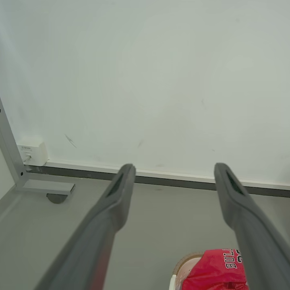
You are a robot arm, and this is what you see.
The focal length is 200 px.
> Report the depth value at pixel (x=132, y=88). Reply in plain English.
From the viewpoint of this photo, pixel (x=132, y=88) is 25.7 inches away.
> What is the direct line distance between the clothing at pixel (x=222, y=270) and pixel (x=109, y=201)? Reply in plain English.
The distance of the clothing at pixel (x=222, y=270) from pixel (x=109, y=201) is about 17.9 inches.
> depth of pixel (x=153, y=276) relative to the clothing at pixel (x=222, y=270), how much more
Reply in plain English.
The depth gap between the clothing at pixel (x=222, y=270) and the farther pixel (x=153, y=276) is 4.6 inches.
